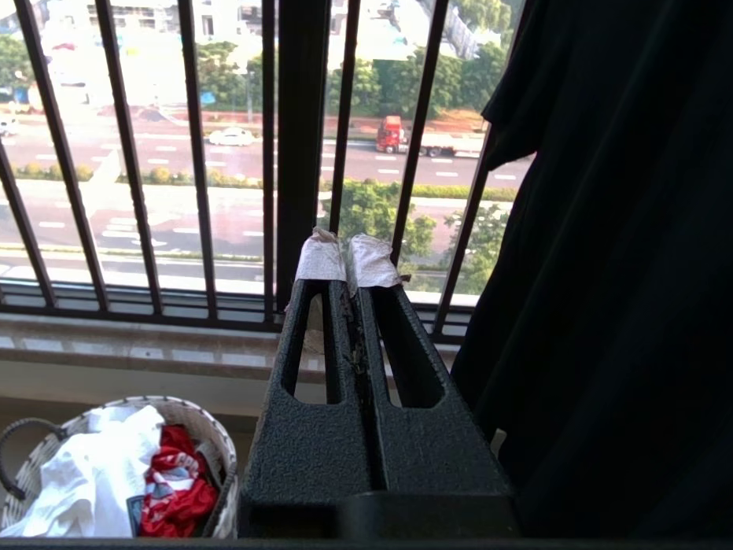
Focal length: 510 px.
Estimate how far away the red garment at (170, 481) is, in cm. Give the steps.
Actual size ≈ 8.3 cm
Edges: (145, 478), (214, 487)
Size in the image = sqrt((214 - 145)^2 + (487 - 478)^2) = 70 px
Depth = focal length * actual size / size in the image = 510 * 8.3 / 70 = 60.5 cm
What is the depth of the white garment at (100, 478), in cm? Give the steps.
Actual size ≈ 10.8 cm
Edges: (46, 462), (144, 492)
Size in the image = sqrt((144 - 46)^2 + (492 - 462)^2) = 102 px
Depth = focal length * actual size / size in the image = 510 * 10.8 / 102 = 54.0 cm
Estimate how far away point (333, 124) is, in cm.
94.7
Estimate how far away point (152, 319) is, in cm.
123.3
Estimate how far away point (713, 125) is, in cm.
29.9
